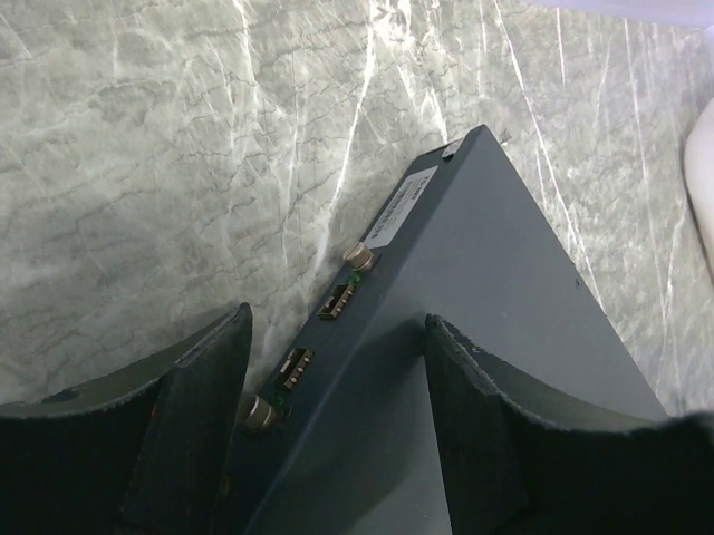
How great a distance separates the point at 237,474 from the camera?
0.122 m

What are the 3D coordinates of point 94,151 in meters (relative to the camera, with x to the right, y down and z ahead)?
(-0.081, -0.037, 0.134)

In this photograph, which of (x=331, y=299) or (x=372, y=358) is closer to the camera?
(x=372, y=358)

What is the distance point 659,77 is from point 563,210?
304 millimetres

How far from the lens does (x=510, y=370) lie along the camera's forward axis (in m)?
0.096

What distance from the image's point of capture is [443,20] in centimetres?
24.9

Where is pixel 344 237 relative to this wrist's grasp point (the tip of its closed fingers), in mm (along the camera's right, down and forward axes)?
(1, -32, 41)

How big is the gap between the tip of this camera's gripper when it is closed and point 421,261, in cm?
3.5

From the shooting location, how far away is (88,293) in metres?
0.130

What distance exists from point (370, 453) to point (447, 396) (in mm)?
33

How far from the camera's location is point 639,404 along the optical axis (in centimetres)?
25.9

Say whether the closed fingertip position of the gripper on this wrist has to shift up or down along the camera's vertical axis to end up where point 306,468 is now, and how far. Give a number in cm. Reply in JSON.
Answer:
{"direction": "down", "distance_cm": 3.6}

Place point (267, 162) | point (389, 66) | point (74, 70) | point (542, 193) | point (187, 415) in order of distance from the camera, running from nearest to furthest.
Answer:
1. point (187, 415)
2. point (74, 70)
3. point (267, 162)
4. point (389, 66)
5. point (542, 193)

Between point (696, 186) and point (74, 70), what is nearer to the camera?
point (74, 70)

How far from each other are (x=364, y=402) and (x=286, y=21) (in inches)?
6.18

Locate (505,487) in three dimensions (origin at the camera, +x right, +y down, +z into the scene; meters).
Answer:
(0.025, 0.036, 0.072)

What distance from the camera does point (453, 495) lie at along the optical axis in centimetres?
10.9

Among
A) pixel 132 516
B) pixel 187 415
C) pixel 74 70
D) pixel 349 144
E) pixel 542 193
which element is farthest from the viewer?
pixel 542 193

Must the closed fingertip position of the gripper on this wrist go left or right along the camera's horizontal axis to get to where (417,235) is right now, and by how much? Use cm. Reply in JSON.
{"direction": "right", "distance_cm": 2.8}

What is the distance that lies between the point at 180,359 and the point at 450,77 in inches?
8.63

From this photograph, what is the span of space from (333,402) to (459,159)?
0.106 meters

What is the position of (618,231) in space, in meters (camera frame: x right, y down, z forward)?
(0.226, -0.034, 0.372)

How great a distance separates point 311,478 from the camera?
0.119 m

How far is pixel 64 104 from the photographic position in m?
0.130

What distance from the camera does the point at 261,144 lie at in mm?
170

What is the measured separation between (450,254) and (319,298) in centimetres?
5.6

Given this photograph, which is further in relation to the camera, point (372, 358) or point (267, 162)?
point (267, 162)
